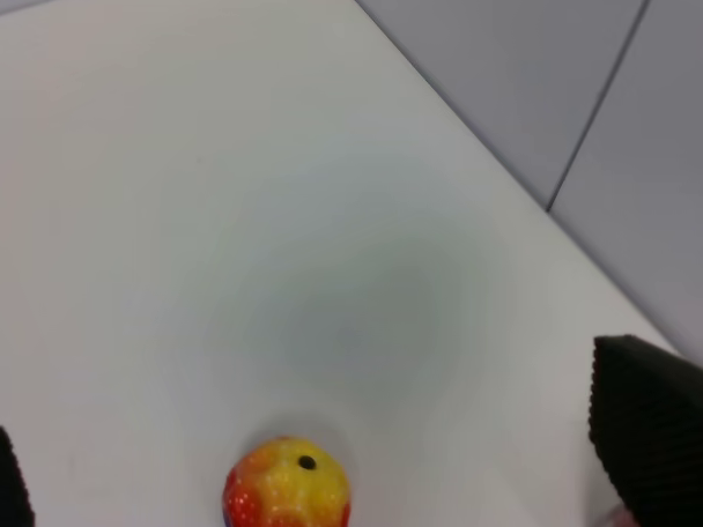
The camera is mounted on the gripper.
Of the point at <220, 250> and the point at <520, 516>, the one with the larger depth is the point at <220, 250>.
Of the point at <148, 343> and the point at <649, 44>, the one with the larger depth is the point at <148, 343>.
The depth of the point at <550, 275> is fifty-one centimetres.
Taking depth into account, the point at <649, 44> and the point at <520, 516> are twenty-seven centimetres apart.
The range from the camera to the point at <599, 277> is fifty-one centimetres.
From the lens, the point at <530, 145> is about fifty-three centimetres away.
